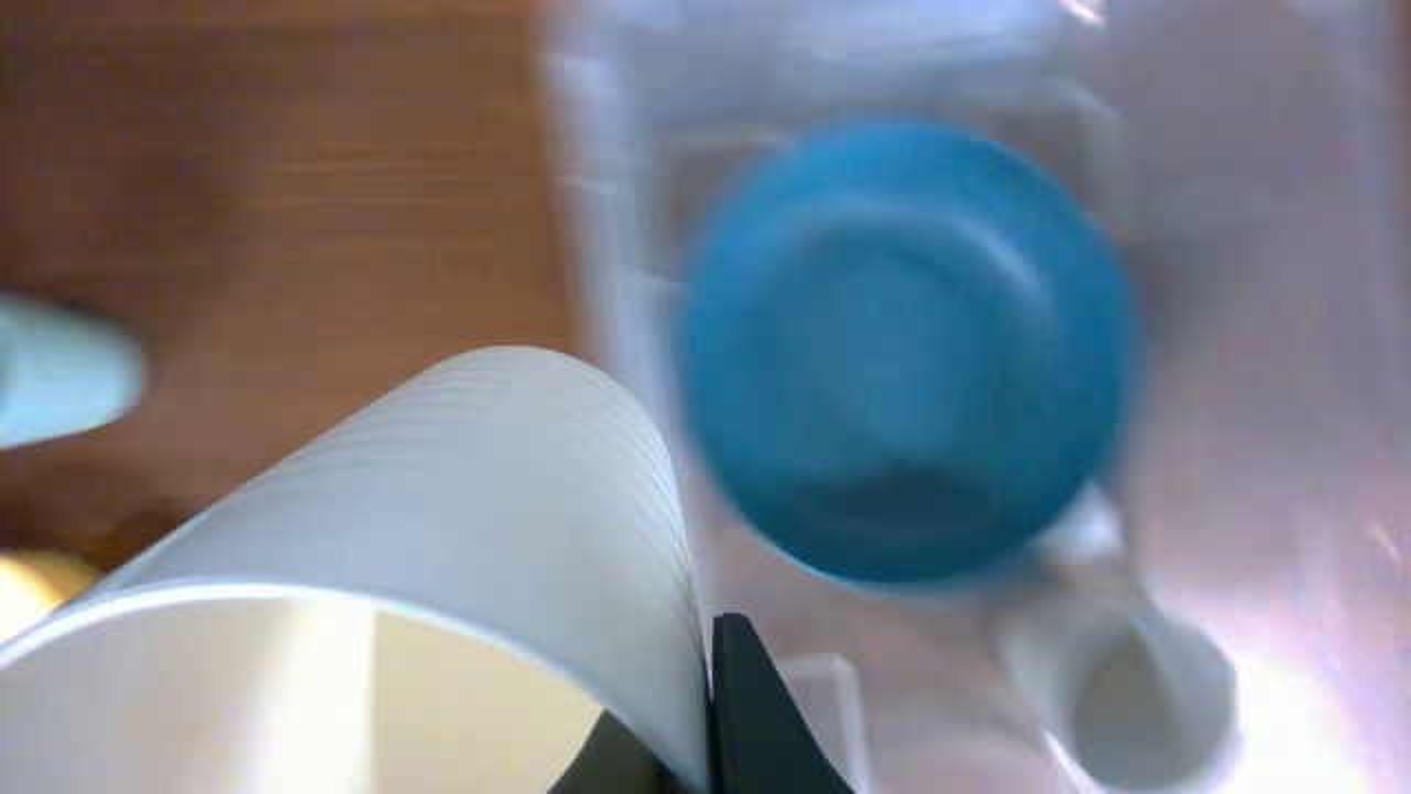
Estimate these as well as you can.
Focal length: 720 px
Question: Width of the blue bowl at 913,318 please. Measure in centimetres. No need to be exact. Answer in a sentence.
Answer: For the blue bowl at 913,318, the width is 20 cm.

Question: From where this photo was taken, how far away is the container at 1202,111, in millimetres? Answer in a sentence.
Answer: From the lens, the container at 1202,111 is about 379 mm away.

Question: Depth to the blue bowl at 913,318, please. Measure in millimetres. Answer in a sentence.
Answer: From where the picture was taken, the blue bowl at 913,318 is about 357 mm away.

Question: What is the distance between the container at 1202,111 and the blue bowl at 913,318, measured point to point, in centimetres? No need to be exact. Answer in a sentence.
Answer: distance from the container at 1202,111 to the blue bowl at 913,318 is roughly 20 cm

